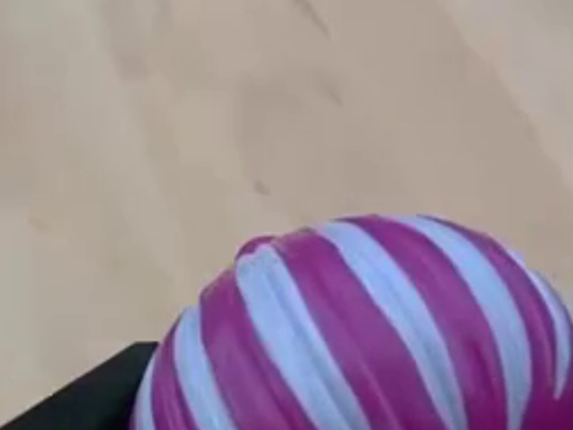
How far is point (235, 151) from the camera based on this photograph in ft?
1.03

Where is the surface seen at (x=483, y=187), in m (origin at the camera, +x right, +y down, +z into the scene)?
(0.074, -0.010, 0.279)

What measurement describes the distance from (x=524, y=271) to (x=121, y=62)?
0.30m

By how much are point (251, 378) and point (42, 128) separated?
305mm

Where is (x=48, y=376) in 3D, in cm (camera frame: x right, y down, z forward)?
(-9.4, 6.4, 28.4)

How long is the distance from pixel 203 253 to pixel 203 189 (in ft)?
0.10

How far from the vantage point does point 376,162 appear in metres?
0.29

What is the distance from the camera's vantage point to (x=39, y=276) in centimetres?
30.7

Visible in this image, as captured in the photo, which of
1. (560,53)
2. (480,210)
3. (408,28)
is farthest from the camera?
(408,28)

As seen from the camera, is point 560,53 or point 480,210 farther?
point 560,53

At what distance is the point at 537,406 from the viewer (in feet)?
0.23

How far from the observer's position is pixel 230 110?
324mm

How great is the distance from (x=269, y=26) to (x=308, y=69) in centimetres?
3.3

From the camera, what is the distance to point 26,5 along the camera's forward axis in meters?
0.39

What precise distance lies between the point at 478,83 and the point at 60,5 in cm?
21.8

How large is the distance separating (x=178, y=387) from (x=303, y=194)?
0.23 m

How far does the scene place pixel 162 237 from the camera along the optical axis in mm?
302

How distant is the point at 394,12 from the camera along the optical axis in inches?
12.92

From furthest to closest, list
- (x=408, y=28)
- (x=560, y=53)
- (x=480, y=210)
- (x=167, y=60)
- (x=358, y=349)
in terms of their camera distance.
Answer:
(x=167, y=60)
(x=408, y=28)
(x=560, y=53)
(x=480, y=210)
(x=358, y=349)

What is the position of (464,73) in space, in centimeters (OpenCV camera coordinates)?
(7.3, -5.7, 30.4)

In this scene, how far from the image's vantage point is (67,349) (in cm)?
28.8

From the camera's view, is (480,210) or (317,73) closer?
(480,210)

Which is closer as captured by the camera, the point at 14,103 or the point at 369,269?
the point at 369,269
